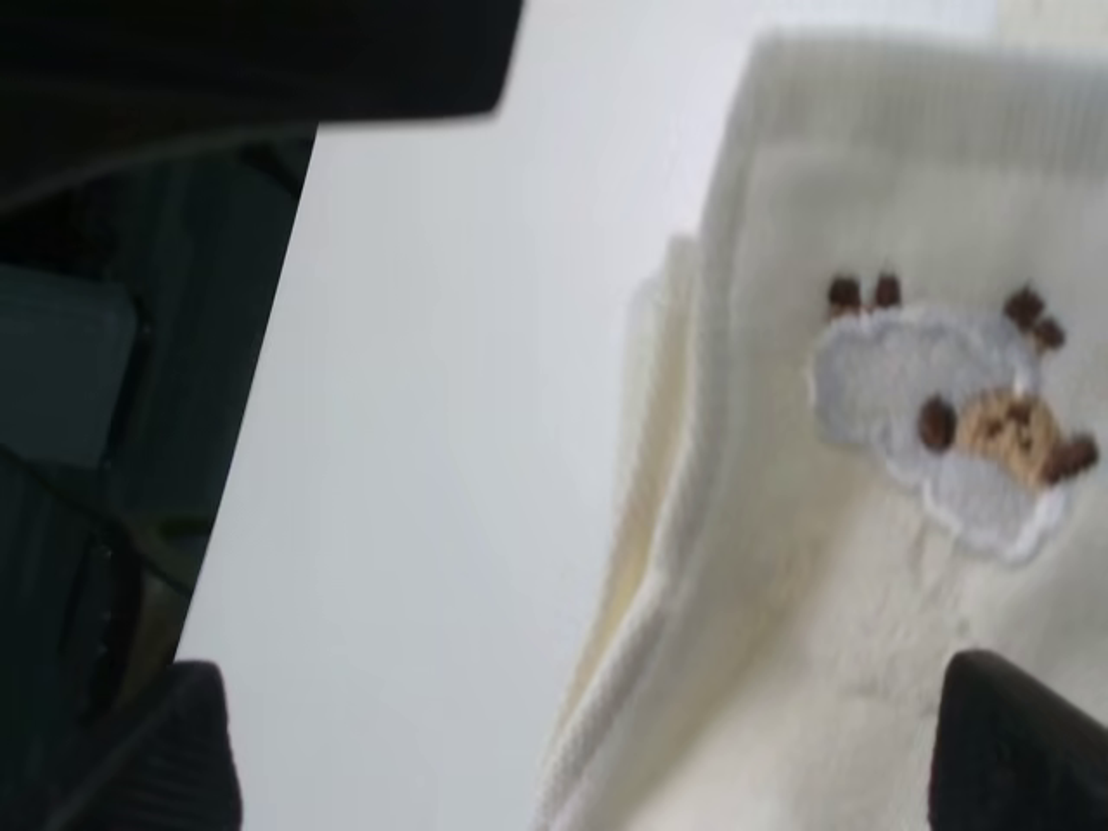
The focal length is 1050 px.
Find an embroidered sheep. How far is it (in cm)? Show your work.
Location: (942, 425)
Edges: (829, 291), (1077, 474)
Size in the image = √((1077 - 829)² + (474 - 291)²) = 308 px
Actual size ≈ 4.0 cm
Distance from the camera = focal length · actual size / size in the image = 1050 · 4.0 / 308 = 13.6 cm
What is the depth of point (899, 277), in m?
0.142
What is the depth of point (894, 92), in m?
0.140
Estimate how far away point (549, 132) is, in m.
0.286
